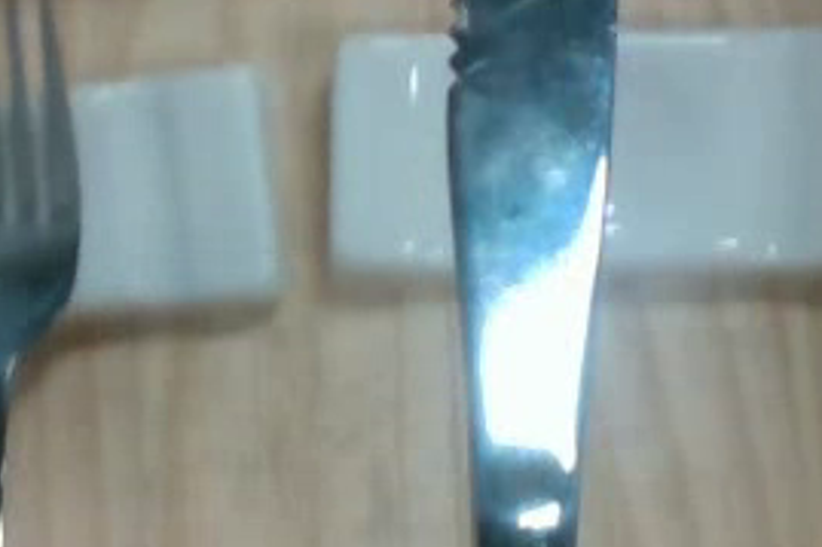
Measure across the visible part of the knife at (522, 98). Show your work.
Physical size ~ 1.5 cm
Edges: (450, 95), (612, 103)
Apparent size = sqrt((612 - 450)**2 + (103 - 95)**2) = 162 px
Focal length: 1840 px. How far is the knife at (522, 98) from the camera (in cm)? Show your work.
Distance = focal length * physical size / apparent size = 1840 * 1.5 / 162 = 17.0 cm
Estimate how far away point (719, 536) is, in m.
0.359
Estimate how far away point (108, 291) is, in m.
0.363
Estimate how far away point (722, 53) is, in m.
0.351
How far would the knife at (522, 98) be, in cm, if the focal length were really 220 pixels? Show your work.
Distance = focal length * physical size / apparent size = 220 * 1.5 / 162 = 2.0 cm
